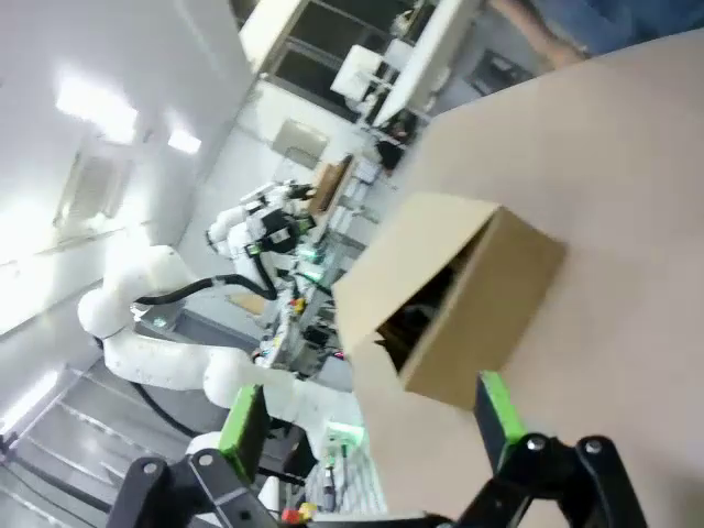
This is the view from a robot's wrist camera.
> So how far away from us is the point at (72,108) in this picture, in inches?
71.9 inches
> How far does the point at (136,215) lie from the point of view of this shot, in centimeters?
368.0 centimeters
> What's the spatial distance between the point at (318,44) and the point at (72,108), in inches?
170.0 inches
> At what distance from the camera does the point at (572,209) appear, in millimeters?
346 millimeters
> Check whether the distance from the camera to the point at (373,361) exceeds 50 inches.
No
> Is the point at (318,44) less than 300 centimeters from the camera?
No
